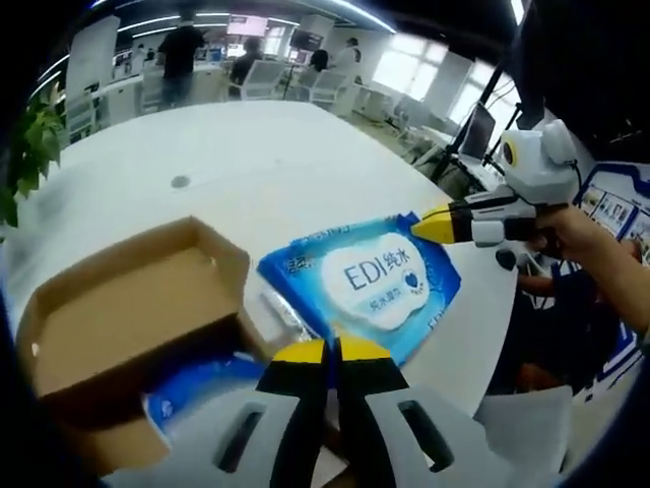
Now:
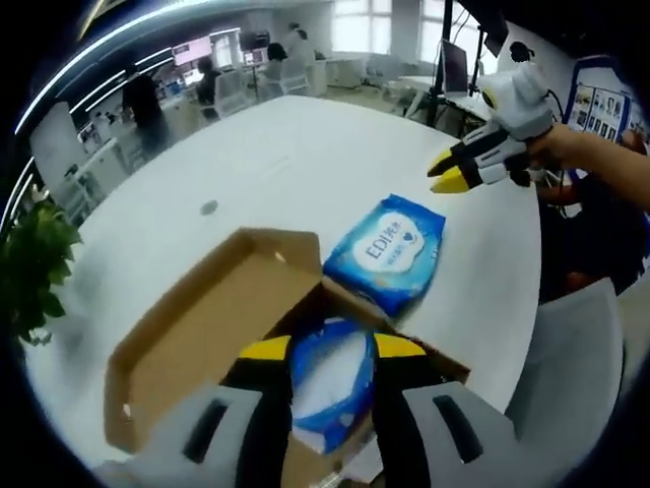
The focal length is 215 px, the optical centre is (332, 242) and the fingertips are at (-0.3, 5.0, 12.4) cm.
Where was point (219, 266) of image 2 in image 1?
[158, 247]
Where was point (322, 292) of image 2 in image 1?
[235, 324]
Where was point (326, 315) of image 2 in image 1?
[237, 348]
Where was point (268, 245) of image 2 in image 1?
[208, 246]
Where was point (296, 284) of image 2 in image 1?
[213, 302]
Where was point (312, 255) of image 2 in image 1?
[239, 278]
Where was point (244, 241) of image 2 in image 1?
[189, 230]
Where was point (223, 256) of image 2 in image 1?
[166, 237]
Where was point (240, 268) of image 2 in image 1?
[179, 256]
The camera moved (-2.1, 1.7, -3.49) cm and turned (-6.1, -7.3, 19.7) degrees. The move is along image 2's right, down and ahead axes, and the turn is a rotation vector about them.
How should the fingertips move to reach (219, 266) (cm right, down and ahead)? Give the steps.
Same point in image 1: (158, 247)
Lens distortion: too large to triangulate
Depth by eye ≈ 25.7 cm
Right of the camera ≈ -15.0 cm
Down from the camera ≈ 3.2 cm
From the fingertips = (right, down, depth) - fingertips = (-15.0, 3.2, 25.7) - (-0.3, 5.0, 12.4) = (-14.7, -1.8, 13.3) cm
If I closed now, would that point be between the fingertips? no
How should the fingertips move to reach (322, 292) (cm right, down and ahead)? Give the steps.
Same point in image 1: (235, 324)
Lens distortion: too large to triangulate
Depth by eye ≈ 18.5 cm
Right of the camera = (x - centre x) * depth / focal length = (322 - 332) * 18.5 / 215 = -0.9 cm
Down from the camera = (y - centre y) * depth / focal length = (292 - 242) * 18.5 / 215 = 4.3 cm
From the fingertips = (right, down, depth) - fingertips = (-0.9, 4.3, 18.5) - (-0.3, 5.0, 12.4) = (-0.6, -0.7, 6.1) cm
If I closed now, would that point be between the fingertips? no
